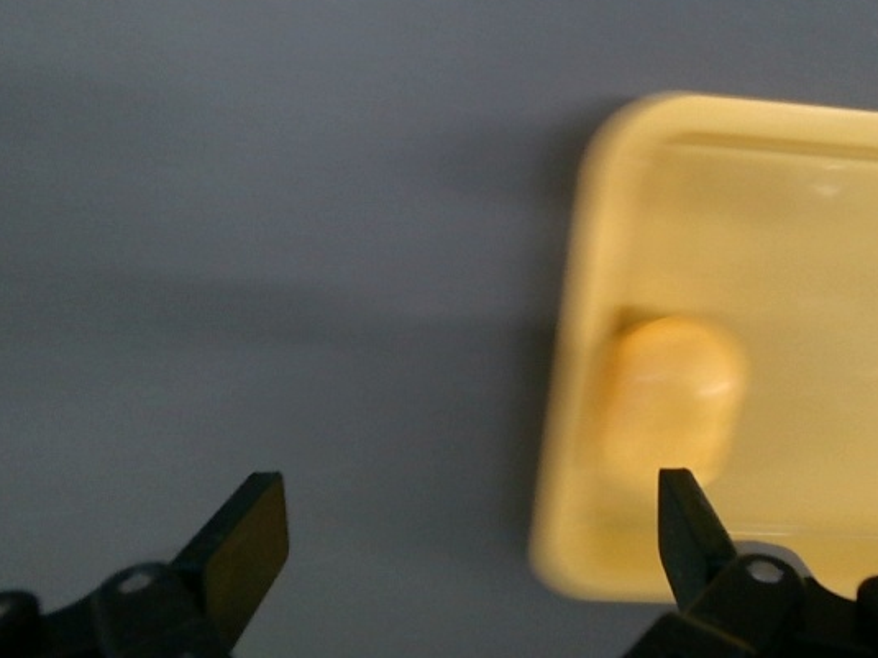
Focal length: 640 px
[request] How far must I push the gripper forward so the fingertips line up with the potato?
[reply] About 114 millimeters
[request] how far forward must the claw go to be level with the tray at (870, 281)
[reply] About 153 millimeters
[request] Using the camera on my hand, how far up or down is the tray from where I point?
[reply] Up 44 millimeters
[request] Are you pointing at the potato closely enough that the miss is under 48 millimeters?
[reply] Nope
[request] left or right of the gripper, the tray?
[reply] Right
